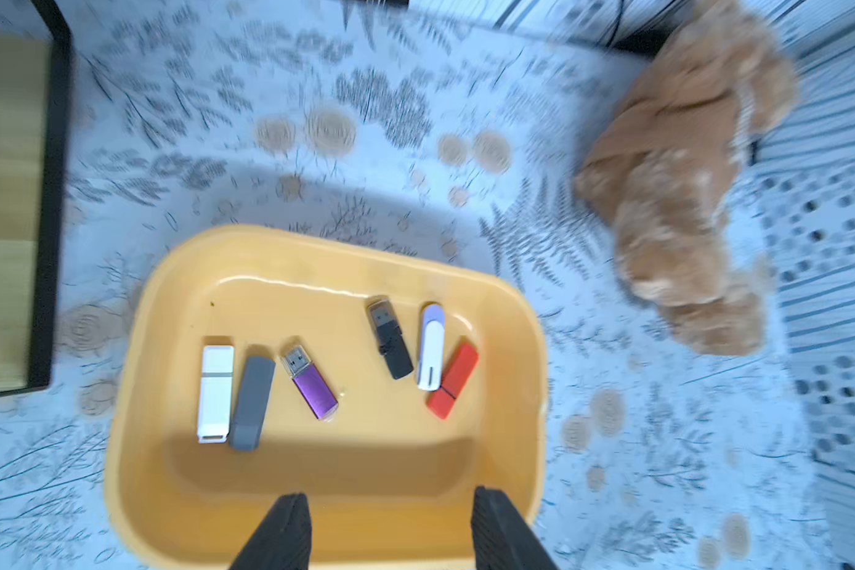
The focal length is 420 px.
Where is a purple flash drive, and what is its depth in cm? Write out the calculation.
Location: (305, 374)
Edges: (289, 350), (330, 414)
Apparent size = sqrt((330 - 289)^2 + (414 - 350)^2) = 76 px
Physical size: about 4.8 cm
Distance = focal length * physical size / apparent size = 420 * 4.8 / 76 = 26.5 cm
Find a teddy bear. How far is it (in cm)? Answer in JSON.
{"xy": [712, 92], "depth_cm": 35.2}
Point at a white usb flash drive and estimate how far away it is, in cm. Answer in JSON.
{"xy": [219, 354], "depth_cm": 26.1}
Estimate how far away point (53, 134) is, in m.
0.245
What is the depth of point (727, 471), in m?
0.412
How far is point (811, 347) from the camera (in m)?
0.523
